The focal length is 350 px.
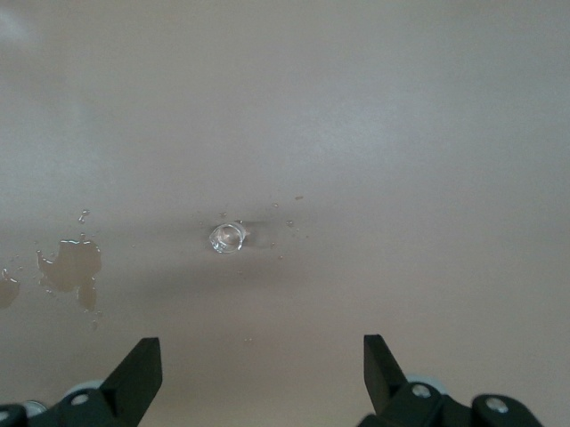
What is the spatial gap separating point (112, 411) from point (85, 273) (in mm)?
612

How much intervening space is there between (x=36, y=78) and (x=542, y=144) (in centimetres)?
88.5

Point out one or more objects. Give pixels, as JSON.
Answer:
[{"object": "glass cup", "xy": [227, 237]}]

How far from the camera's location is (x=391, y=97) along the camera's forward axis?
23.14 inches

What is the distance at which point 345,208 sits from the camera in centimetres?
61.3

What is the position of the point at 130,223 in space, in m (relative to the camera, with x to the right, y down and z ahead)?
(-0.282, 0.016, 0.619)

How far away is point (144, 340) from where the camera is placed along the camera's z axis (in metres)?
0.158

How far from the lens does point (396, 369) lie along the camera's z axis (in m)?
0.118

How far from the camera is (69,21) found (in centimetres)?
57.4

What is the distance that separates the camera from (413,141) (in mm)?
597

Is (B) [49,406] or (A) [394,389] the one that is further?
(B) [49,406]

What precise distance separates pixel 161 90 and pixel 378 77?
0.370m

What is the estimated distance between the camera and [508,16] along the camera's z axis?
0.570m

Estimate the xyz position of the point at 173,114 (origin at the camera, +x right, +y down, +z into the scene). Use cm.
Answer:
(-19.6, -17.4, 59.3)

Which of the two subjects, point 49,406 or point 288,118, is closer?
point 288,118

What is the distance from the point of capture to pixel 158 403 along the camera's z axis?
0.664 m

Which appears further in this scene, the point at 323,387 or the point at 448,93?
the point at 323,387

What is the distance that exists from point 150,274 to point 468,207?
0.587m
